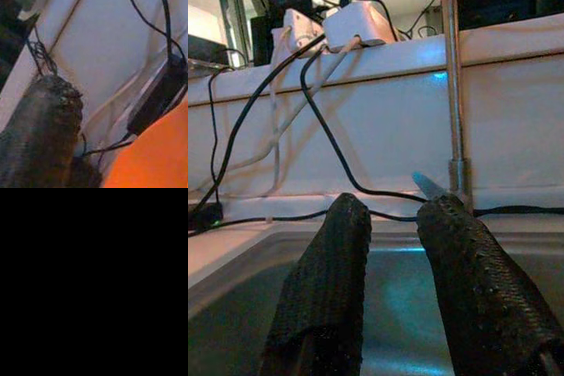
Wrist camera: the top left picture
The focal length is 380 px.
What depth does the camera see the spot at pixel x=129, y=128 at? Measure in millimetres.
586 millimetres, roughly.
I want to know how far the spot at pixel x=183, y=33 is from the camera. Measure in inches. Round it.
I'd say 21 inches.
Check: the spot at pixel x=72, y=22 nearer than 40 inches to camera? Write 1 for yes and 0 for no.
1
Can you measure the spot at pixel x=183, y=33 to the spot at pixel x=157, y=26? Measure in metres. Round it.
I get 0.04 metres.
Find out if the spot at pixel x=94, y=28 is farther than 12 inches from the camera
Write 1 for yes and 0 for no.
1
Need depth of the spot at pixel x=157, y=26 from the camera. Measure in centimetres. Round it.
About 54 centimetres.
